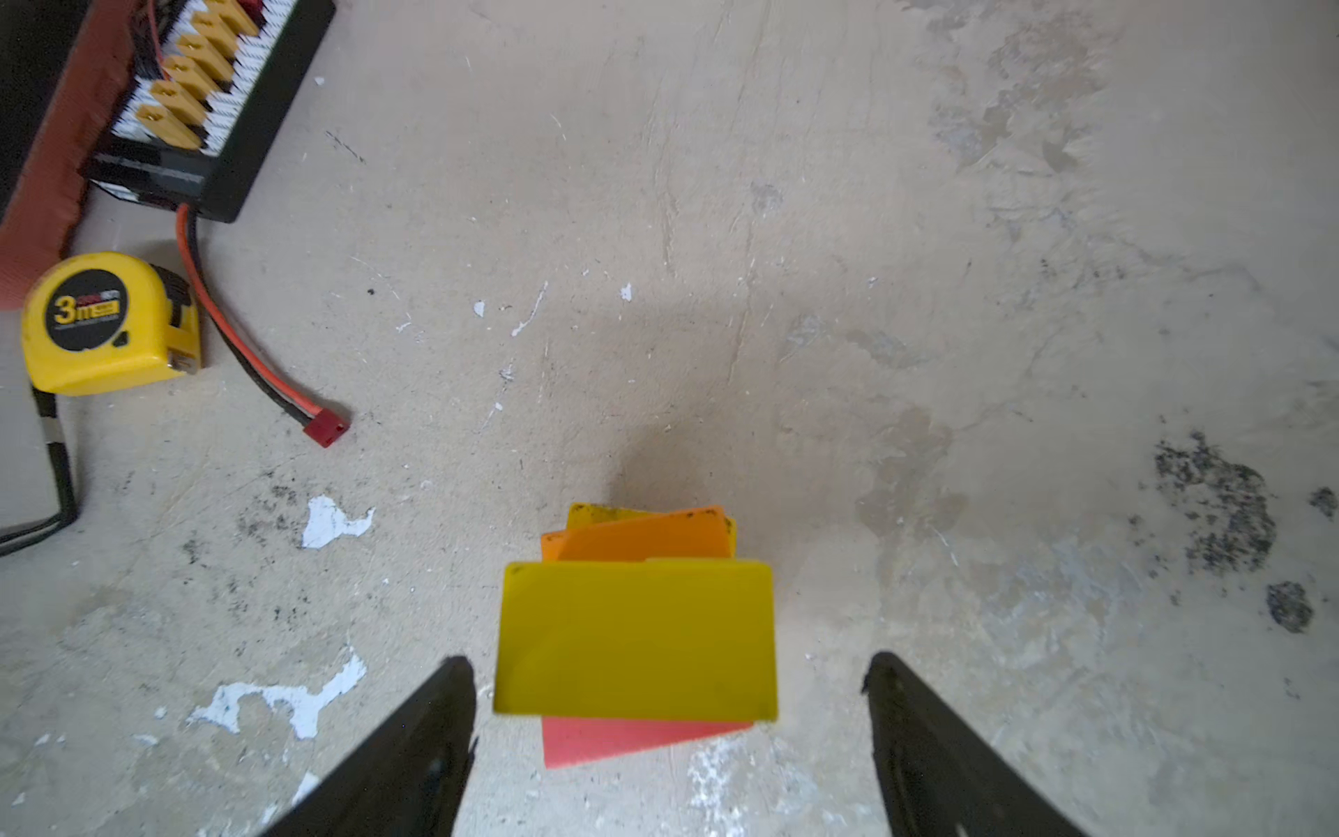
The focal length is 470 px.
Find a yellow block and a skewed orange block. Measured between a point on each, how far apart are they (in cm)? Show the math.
Yellow block: pixel (648, 640), depth ≈ 9.7 cm
Skewed orange block: pixel (690, 533), depth ≈ 14.5 cm
Difference in the image plane ≈ 1.4 cm
Depth difference = 14.5 - 9.7 = 4.8 cm
Straight-line distance = √(difference in the image plane² + depth difference²) = √(1.4² + 4.8²) = 5.0 cm
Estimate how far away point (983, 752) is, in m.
0.066
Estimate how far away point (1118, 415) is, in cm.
21.3
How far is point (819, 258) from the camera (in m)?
0.232
